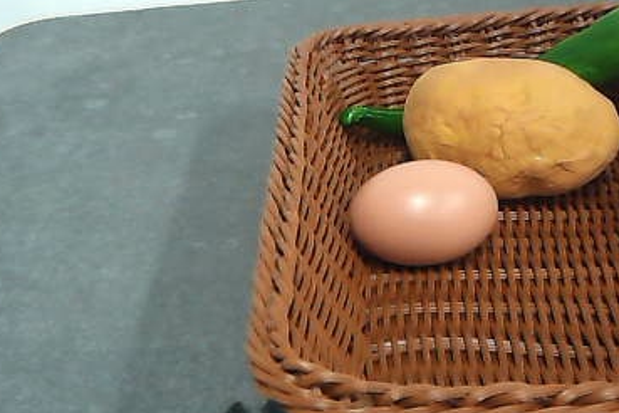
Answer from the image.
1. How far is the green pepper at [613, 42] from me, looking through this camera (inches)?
14.1 in or so.
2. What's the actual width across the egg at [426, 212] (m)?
0.059 m
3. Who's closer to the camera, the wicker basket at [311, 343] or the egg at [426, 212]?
The closer one is the wicker basket.
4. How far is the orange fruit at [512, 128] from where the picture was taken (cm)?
Looks like 31.8 cm.
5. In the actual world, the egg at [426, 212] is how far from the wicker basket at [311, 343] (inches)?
About 3.4 in apart.
